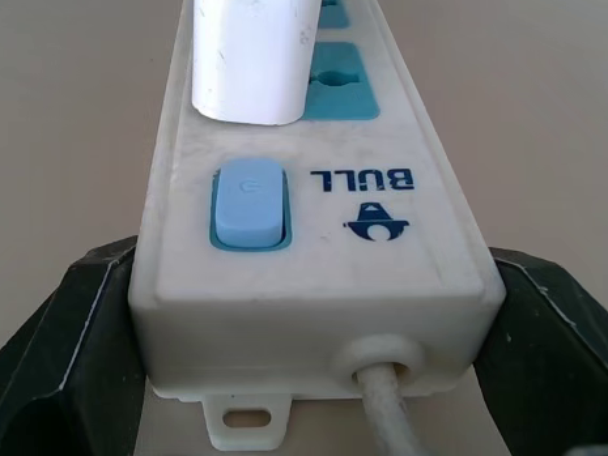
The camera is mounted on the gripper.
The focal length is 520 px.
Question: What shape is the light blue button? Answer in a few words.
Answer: A rounded rectangle

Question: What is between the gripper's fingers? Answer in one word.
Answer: Powerstrip

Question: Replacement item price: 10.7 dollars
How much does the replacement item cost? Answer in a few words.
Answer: 10.7 dollars

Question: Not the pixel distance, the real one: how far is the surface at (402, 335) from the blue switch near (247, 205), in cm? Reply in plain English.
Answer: roughly 3.0 centimeters

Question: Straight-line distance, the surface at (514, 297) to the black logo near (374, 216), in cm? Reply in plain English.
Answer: Somewhere around 2.3 centimeters.

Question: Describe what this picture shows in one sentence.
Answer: A white BULL power strip with a light blue switch and a white plug in it sits between two dark gripper fingers above a plain beige surface.

